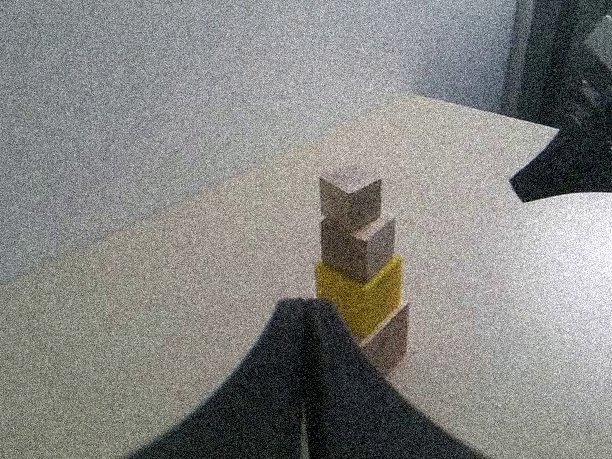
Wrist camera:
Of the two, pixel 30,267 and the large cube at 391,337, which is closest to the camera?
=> The large cube at 391,337
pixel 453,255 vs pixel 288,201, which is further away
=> Pixel 288,201
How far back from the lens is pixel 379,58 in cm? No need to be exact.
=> Approx. 105 cm
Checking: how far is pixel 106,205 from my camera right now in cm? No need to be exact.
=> Approx. 73 cm
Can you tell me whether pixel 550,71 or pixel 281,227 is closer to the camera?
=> Pixel 281,227
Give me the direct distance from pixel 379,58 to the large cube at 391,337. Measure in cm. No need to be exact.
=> Approx. 74 cm
